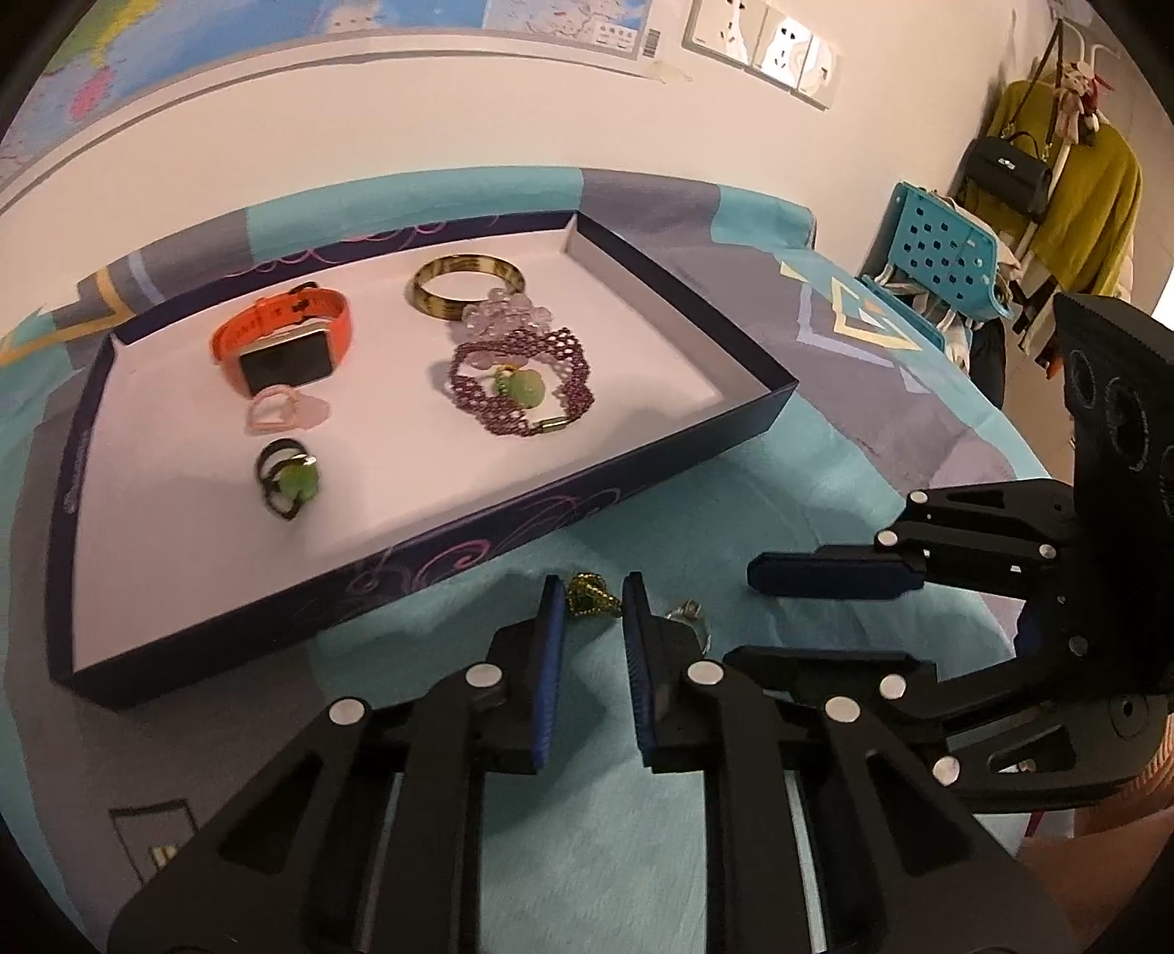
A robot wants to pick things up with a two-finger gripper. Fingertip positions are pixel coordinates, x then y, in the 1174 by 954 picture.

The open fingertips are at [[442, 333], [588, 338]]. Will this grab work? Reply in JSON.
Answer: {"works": true}

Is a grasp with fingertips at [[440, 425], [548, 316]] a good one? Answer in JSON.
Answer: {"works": true}

